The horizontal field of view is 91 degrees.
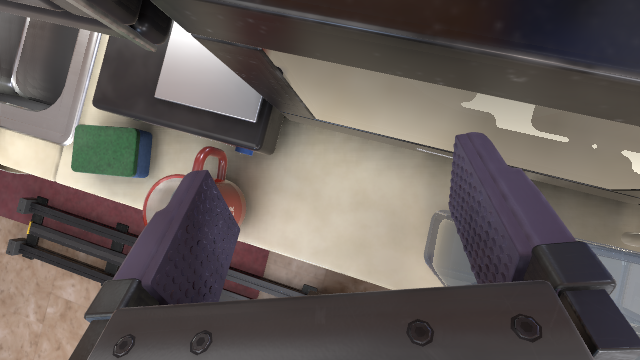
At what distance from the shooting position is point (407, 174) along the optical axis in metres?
0.382

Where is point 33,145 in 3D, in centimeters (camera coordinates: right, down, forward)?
(-42.9, -5.2, 47.0)

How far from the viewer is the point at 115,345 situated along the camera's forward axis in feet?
0.220

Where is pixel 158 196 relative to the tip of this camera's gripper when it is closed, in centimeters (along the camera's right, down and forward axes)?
(-18.2, 1.4, 21.3)

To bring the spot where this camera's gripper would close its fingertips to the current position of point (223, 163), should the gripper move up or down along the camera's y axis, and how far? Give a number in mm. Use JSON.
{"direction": "up", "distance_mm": 24}

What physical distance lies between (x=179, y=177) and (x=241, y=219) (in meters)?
0.102

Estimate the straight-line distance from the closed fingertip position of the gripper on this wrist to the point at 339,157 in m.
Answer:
0.267

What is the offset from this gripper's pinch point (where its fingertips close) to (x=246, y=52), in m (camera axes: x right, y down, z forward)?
(-0.047, -0.076, 0.047)

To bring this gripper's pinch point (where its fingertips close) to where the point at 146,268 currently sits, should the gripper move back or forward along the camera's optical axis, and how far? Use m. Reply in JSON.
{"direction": "back", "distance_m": 0.040}

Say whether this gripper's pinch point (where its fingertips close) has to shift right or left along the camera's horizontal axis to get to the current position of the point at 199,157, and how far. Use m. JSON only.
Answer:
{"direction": "left", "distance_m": 0.134}

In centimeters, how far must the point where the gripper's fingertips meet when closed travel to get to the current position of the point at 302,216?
27.5

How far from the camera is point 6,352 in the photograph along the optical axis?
4.934 feet

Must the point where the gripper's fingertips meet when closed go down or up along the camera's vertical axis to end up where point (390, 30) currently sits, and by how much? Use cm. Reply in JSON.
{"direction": "up", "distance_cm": 5.8}

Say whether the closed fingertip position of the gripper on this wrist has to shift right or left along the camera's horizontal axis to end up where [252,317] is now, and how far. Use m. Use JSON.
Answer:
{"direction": "left", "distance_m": 0.019}

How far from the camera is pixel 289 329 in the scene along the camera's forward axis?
0.204 ft

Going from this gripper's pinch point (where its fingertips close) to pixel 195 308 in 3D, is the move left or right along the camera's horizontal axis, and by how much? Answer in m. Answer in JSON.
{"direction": "left", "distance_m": 0.033}

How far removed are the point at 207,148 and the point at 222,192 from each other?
5.1cm

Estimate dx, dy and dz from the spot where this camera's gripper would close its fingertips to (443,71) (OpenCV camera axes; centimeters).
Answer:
(4.8, -5.0, 0.3)

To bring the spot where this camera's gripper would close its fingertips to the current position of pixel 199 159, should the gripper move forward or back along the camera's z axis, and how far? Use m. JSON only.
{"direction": "forward", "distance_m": 0.204}

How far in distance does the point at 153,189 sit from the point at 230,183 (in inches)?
3.66
